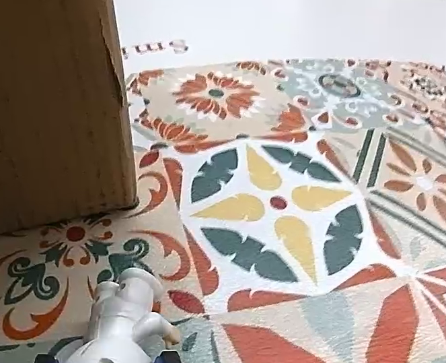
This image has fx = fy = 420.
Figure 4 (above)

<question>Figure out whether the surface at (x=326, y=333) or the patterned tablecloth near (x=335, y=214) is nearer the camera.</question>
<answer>surface at (x=326, y=333)</answer>
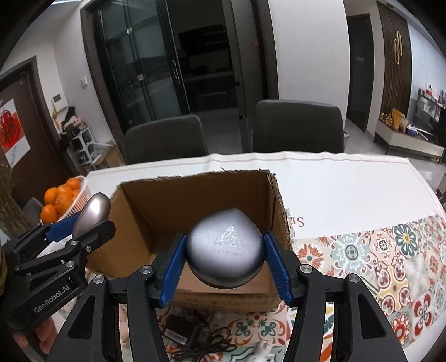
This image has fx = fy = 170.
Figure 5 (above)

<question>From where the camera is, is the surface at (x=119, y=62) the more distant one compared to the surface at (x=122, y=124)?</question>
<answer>Nope.</answer>
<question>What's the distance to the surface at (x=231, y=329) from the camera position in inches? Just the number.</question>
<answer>7.6</answer>
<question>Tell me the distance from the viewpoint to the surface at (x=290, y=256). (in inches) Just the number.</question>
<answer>3.4</answer>
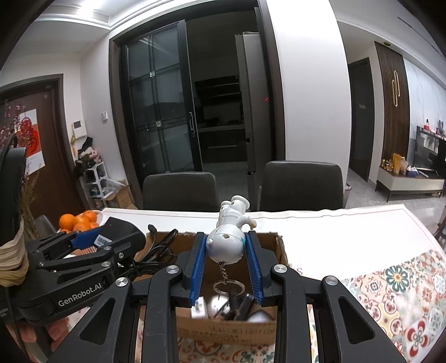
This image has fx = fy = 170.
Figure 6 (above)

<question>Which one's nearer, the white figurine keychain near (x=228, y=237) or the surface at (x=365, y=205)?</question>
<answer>white figurine keychain near (x=228, y=237)</answer>
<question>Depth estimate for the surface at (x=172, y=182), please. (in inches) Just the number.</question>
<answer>27.7</answer>
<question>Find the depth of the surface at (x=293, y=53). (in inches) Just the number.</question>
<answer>34.9</answer>
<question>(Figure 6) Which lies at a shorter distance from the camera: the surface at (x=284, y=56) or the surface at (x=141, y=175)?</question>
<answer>surface at (x=284, y=56)</answer>
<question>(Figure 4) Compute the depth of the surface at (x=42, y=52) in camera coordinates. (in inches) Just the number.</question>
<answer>4.5</answer>
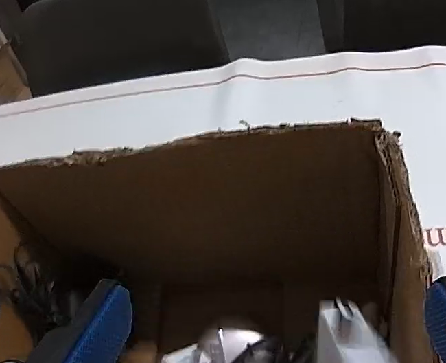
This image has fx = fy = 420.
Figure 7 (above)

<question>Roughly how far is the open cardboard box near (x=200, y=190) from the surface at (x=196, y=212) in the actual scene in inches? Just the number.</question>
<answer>0.8</answer>
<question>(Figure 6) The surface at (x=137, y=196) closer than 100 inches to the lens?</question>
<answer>Yep.</answer>
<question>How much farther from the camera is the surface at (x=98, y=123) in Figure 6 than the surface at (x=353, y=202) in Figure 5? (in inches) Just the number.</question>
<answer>41.4</answer>
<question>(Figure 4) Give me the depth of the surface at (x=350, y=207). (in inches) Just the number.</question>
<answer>7.5</answer>
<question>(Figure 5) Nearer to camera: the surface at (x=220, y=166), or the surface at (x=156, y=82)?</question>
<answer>surface at (x=220, y=166)</answer>
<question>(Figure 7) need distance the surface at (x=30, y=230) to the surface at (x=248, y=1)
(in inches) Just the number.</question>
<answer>87.2</answer>
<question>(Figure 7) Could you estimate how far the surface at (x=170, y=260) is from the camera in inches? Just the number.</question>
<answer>11.0</answer>
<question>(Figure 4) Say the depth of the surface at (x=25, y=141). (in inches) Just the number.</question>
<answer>5.3</answer>
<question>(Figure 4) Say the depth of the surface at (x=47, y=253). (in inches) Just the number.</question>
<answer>6.2</answer>
